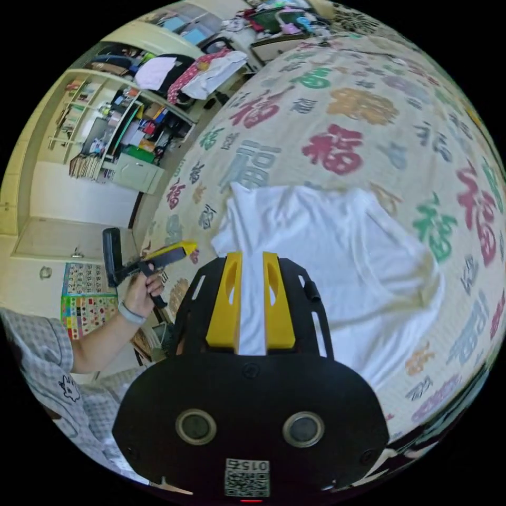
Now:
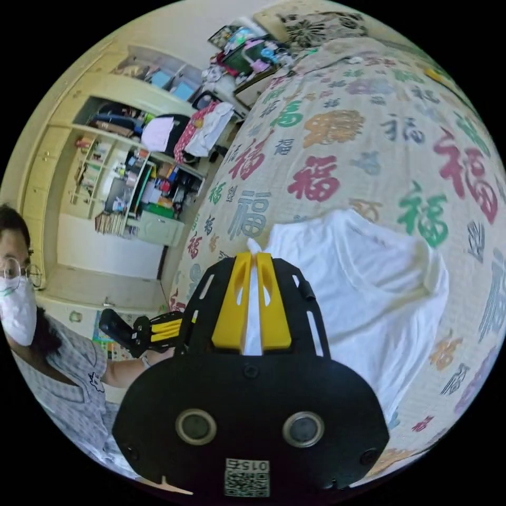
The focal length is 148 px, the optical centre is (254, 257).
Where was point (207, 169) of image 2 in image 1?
[199, 115]
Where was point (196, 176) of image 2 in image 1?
[186, 121]
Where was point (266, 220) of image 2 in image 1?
[270, 178]
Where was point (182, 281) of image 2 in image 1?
[156, 232]
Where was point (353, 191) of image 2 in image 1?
[375, 176]
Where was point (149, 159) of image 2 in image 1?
[139, 98]
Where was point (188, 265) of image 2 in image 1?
[165, 216]
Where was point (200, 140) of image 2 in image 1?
[200, 82]
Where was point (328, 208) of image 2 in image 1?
[347, 184]
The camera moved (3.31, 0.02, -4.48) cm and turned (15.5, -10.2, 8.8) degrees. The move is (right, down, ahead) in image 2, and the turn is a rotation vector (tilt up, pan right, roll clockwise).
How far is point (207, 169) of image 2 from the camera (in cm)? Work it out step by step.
Match in image 1: (199, 115)
Lens distortion: too large to triangulate
Depth by eye: about 171.7 cm
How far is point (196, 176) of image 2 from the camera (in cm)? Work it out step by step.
Match in image 1: (186, 121)
Lens distortion: too large to triangulate
Depth by eye: about 165.7 cm
